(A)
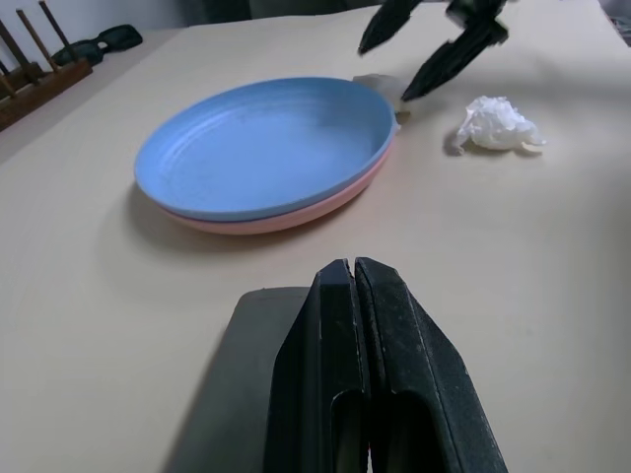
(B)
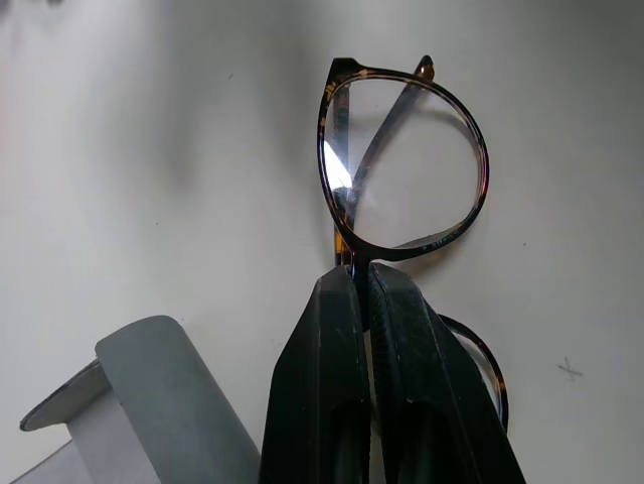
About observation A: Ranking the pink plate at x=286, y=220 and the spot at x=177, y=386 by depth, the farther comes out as the pink plate at x=286, y=220.
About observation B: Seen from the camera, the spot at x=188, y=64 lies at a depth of 15.9 cm.
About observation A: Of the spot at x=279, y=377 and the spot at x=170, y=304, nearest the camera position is the spot at x=279, y=377.
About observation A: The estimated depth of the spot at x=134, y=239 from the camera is 27.8 cm.
